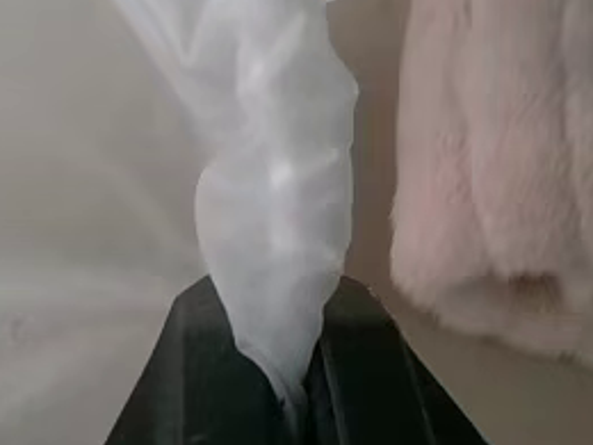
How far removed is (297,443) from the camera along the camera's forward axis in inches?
2.64

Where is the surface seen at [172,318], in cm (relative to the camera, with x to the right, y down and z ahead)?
(-1.0, 0.8, 7.2)

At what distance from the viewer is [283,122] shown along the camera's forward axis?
0.247 ft

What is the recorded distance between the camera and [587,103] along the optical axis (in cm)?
12.8

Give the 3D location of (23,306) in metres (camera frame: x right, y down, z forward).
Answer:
(-0.035, 0.011, 0.111)

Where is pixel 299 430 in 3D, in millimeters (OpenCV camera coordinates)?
(0, 16, 68)

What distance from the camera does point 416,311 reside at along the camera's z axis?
0.134 metres

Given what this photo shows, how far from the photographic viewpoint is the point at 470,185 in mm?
133

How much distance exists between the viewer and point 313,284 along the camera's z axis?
0.238ft

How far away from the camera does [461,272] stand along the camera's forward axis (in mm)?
132

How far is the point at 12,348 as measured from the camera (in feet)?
0.354

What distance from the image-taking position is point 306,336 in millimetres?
71
